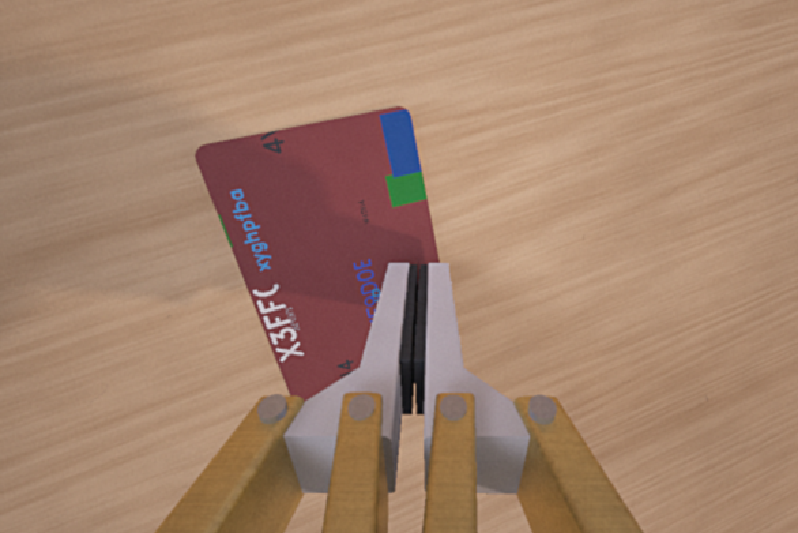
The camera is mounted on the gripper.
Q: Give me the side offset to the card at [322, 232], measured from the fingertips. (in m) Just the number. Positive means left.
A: 0.026
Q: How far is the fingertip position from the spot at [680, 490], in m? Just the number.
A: 0.185
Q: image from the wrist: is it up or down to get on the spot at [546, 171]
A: up
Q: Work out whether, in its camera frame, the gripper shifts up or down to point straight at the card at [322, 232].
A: up
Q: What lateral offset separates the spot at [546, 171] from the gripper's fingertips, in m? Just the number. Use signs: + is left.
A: -0.039
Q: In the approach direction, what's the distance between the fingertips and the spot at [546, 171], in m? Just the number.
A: 0.023
